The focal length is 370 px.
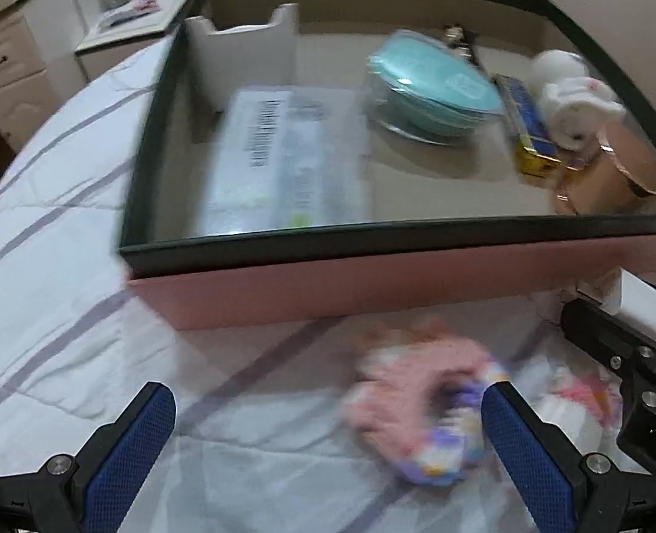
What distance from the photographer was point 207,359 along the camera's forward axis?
0.429 feet

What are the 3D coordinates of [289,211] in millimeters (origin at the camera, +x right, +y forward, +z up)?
(-13, 123, 18)

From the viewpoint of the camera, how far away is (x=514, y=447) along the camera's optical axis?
0.269ft

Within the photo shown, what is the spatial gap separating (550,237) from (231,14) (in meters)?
0.255

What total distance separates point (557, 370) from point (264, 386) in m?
0.125

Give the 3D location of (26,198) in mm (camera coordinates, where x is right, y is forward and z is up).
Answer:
(-175, 160, 41)

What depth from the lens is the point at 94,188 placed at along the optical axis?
164mm

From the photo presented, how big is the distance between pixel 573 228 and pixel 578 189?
0.218 ft

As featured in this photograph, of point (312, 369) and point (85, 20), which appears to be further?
point (85, 20)

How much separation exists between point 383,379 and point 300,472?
45 mm

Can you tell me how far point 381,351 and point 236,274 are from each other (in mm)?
54

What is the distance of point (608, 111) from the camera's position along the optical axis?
6.00 inches

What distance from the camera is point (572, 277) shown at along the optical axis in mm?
142

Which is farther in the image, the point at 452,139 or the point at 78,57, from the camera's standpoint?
the point at 78,57

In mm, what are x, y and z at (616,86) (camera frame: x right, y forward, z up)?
(204, 179, 129)

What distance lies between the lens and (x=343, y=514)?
0.356 ft

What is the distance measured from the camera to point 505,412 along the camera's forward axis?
0.295 feet

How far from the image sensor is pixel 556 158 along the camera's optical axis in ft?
0.558

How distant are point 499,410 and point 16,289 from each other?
0.211 meters

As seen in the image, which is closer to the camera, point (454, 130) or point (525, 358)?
point (525, 358)

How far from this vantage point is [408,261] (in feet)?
0.352

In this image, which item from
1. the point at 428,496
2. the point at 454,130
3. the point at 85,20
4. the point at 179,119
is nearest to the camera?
the point at 428,496

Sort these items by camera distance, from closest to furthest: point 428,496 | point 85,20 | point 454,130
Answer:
point 428,496, point 454,130, point 85,20
